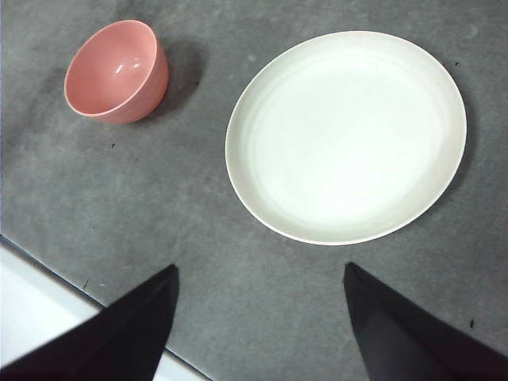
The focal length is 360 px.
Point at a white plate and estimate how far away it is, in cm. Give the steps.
Pixel: (346, 135)
Endpoints: (236, 193), (455, 83)
Size in pixels = sqrt((455 - 236)^2 + (193 - 83)^2) = 245 px
Real size: about 20.0 cm
Depth = focal length * real size / size in pixels = 360 * 20.0 / 245 = 29.4 cm
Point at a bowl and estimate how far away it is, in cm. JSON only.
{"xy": [115, 70], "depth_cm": 42.5}
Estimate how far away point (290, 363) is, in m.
0.280
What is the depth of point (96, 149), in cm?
42.2
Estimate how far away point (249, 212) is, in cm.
33.4
